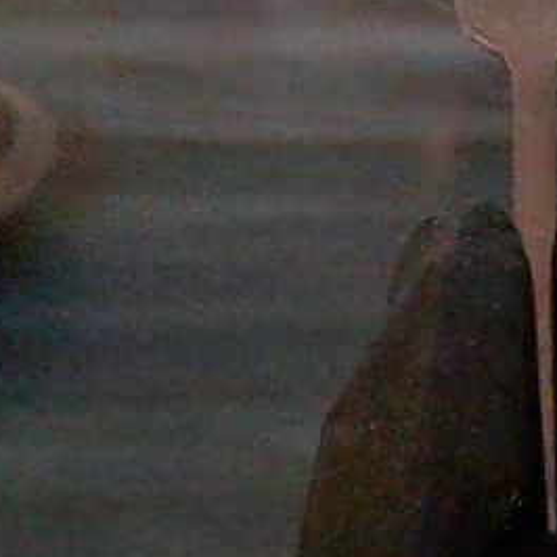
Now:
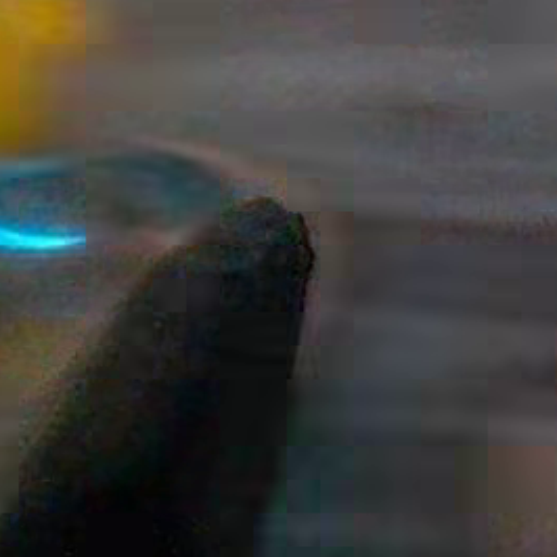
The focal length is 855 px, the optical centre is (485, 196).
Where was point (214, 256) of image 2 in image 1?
on the gripper
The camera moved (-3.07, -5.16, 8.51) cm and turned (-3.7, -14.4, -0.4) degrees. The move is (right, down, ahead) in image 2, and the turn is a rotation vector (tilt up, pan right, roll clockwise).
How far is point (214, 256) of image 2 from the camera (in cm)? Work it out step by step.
Match in image 1: it moves with the camera, so can't triangulate
Estimated depth ≈ 8.1 cm
